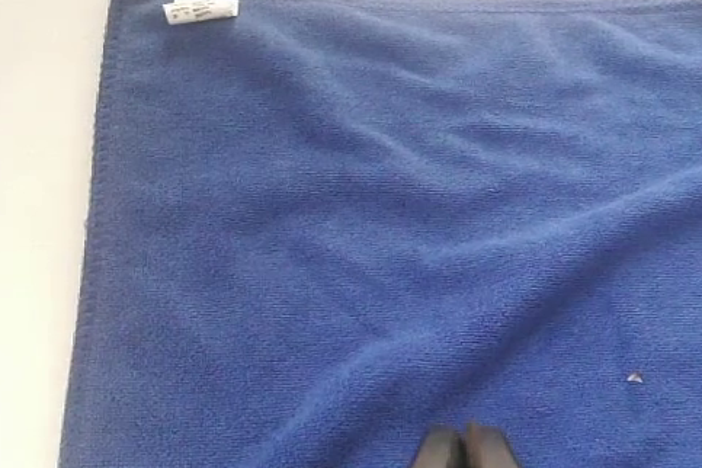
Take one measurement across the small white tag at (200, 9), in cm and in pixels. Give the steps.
Physical size ≈ 3.2 cm
Endpoints: (163, 9), (237, 9)
Size in the image = 237 - 163 = 74 px
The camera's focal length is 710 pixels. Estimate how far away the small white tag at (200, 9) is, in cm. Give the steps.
Distance = focal length · physical size / size in the image = 710 · 3.2 / 74 = 30.7 cm
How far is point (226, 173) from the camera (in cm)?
28.6
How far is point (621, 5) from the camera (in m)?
0.336
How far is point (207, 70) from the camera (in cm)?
31.4
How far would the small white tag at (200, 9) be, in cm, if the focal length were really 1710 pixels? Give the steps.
Distance = focal length · physical size / size in the image = 1710 · 3.2 / 74 = 73.9 cm
